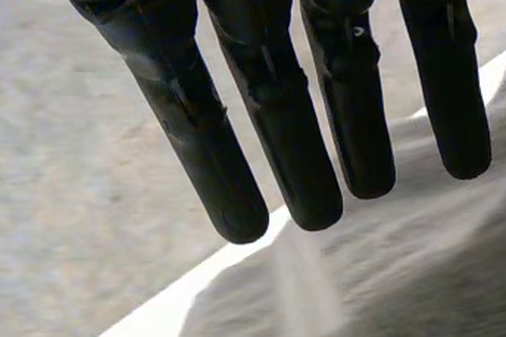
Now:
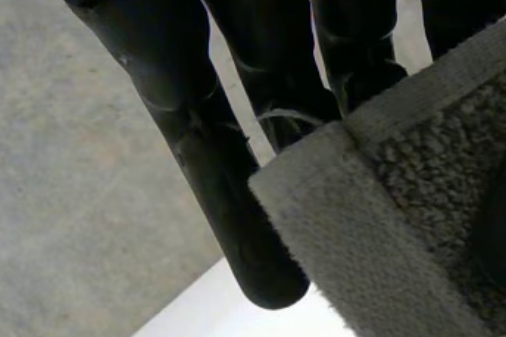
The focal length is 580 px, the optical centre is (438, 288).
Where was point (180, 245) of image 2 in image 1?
[56, 318]
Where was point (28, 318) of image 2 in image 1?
out of view
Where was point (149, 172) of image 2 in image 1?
[27, 243]
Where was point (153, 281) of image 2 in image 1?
out of view
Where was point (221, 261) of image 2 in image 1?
out of view
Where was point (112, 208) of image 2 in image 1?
out of view
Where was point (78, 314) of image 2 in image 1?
out of view
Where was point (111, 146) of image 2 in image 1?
out of view
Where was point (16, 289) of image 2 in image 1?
out of view
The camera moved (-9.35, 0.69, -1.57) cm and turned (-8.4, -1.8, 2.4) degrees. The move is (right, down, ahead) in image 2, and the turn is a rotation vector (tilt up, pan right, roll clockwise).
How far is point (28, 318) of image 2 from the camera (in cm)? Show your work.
Same point in image 1: out of view, so can't triangulate
Estimated depth ≈ 54.9 cm
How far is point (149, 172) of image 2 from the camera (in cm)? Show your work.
Same point in image 1: (27, 243)
Lens distortion: small
Corrected for the turn = (27, 243) rotated by (8.4, 1.8, -2.4) degrees = (43, 175)
Parallax in x = 43 − 149 = -106 px
Pixels from centre = 43 − 438 = -395 px
Depth = (focal length × move right − pixels from centre × move ahead) / parallax = (580 × (-9.35) − (-395) × (-1.57)) / (-106) = (-5423 − 620.15) / (-106) = -6043.15 / (-106) = 57.0 cm
